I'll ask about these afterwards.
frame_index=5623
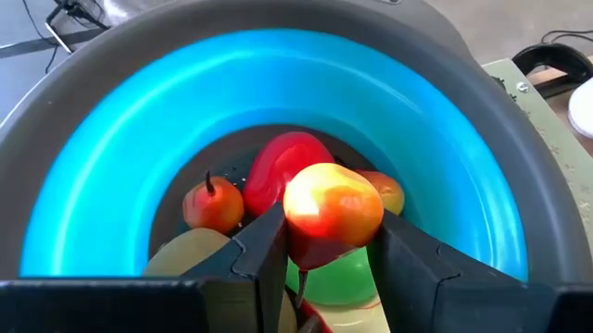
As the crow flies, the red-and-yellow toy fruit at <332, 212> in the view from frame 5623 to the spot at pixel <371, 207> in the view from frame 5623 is 11mm.
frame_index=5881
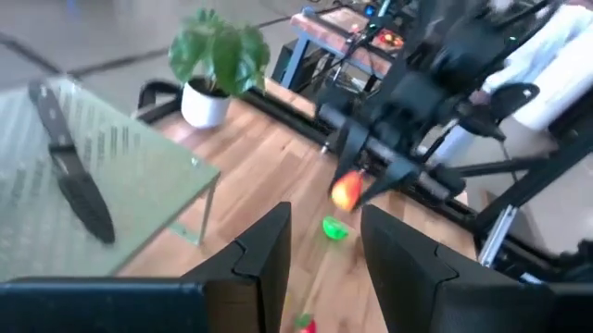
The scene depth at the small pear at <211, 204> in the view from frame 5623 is 146mm.
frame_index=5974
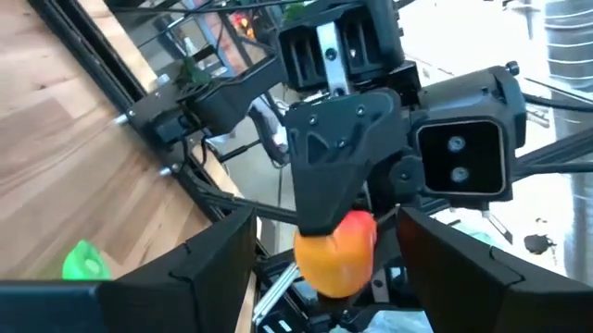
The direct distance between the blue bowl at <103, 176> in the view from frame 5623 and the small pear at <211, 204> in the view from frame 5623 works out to 47mm.
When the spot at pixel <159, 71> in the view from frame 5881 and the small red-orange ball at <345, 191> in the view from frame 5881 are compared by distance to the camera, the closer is the small red-orange ball at <345, 191> in the view from frame 5881.
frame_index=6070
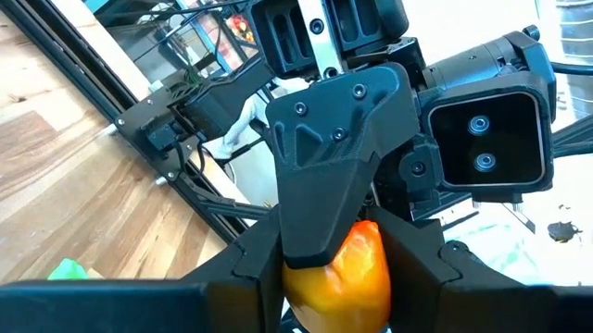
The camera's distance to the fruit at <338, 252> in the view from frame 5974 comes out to 101mm.
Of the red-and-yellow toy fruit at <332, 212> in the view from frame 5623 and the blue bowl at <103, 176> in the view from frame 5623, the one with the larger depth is the blue bowl.
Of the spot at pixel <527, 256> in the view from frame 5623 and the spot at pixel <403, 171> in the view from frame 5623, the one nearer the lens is the spot at pixel <527, 256> in the view from frame 5623.
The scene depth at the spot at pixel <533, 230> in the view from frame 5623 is 112mm.
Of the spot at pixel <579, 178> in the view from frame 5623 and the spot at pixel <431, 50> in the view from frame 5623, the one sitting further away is the spot at pixel <579, 178> in the view from frame 5623.
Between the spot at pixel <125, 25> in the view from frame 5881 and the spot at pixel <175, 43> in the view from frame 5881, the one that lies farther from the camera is the spot at pixel <125, 25> in the view from frame 5881.
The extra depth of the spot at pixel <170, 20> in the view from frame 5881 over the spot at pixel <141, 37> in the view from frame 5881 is 478mm.
